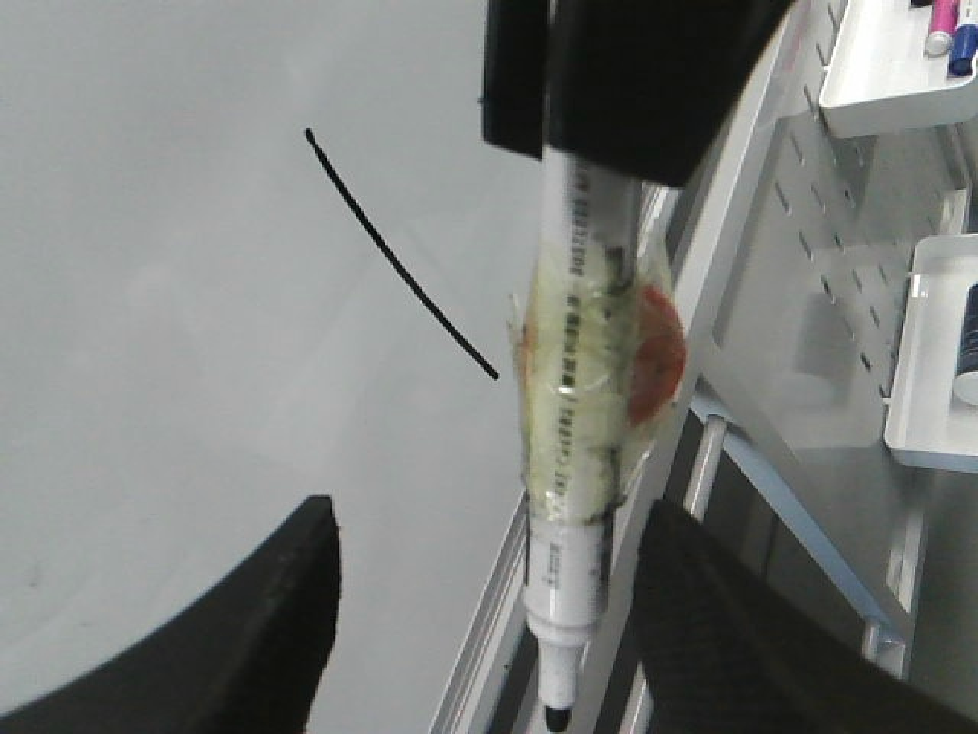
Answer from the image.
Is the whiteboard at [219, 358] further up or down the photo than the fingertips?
up
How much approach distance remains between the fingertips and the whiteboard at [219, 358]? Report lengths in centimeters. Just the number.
6.2
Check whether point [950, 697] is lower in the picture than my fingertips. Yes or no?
yes
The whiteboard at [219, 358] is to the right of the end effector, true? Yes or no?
no
